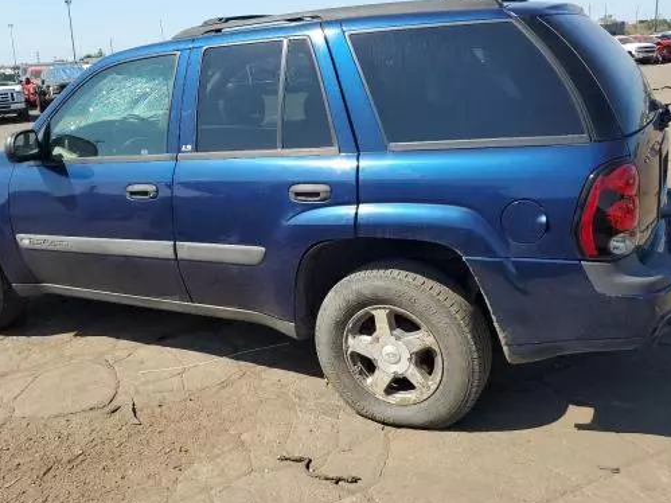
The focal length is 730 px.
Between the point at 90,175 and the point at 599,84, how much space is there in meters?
2.67

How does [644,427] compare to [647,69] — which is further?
[647,69]

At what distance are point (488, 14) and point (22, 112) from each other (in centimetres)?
2614

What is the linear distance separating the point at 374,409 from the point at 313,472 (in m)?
0.48

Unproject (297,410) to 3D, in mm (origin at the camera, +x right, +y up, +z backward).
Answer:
(-190, -798, -3657)

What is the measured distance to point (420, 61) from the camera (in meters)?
3.23

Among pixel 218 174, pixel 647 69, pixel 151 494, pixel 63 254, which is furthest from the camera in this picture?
pixel 647 69

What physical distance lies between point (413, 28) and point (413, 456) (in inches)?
74.3

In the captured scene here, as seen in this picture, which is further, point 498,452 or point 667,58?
point 667,58

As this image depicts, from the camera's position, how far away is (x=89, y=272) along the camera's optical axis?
4.20 meters

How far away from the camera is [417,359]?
334 cm

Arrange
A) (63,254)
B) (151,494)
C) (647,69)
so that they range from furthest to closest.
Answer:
1. (647,69)
2. (63,254)
3. (151,494)

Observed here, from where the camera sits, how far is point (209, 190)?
3.61 m

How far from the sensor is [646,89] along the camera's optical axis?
3624 mm

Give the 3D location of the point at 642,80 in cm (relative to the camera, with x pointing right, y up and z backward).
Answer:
(151, 85, -364)

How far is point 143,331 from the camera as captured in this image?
480cm

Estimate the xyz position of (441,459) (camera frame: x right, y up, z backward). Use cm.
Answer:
(45, -89, -318)

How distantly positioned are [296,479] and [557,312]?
129 centimetres

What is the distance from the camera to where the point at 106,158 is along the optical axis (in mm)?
4018

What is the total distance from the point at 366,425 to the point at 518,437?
0.69 metres

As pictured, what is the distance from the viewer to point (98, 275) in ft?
13.7

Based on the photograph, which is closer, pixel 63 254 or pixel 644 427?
pixel 644 427

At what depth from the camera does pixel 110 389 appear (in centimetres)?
398
